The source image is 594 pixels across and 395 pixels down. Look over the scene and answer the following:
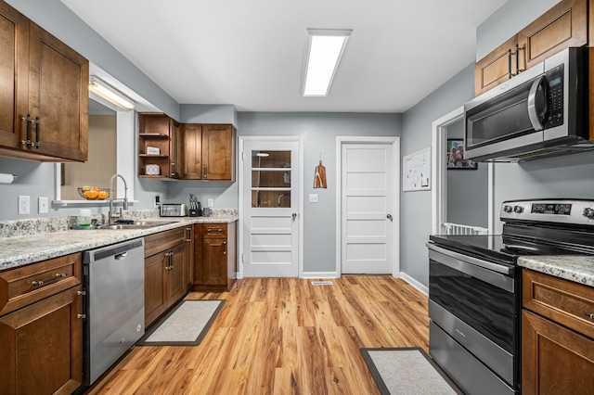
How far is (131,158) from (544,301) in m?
3.81

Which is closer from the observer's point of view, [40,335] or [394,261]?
[40,335]

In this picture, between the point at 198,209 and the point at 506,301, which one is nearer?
the point at 506,301

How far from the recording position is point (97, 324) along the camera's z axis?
181 cm

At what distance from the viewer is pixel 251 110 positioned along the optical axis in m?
4.44

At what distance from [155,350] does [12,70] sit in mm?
2015

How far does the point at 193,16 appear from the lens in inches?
83.7

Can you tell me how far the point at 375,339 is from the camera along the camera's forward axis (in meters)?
2.49

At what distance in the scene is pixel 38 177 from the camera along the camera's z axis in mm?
2156

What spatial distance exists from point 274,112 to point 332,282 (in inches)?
102

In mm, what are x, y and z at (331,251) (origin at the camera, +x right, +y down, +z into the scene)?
(515, 804, 4484)

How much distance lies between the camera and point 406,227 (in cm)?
430

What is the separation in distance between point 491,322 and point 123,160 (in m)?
3.69

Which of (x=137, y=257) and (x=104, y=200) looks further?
(x=104, y=200)

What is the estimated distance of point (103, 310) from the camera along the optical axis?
187 centimetres

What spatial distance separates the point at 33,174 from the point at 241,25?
1819mm

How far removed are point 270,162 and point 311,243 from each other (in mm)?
1342

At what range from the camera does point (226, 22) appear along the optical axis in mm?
2205

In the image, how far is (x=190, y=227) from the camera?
360 centimetres

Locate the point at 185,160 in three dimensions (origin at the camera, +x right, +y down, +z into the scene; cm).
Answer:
(-154, -50, 416)

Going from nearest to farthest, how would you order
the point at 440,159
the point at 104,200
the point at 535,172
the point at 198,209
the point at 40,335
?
1. the point at 40,335
2. the point at 535,172
3. the point at 104,200
4. the point at 440,159
5. the point at 198,209

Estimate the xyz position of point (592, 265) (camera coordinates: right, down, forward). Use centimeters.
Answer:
(117, 27, 119)

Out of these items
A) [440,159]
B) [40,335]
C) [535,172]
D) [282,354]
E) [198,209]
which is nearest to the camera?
[40,335]
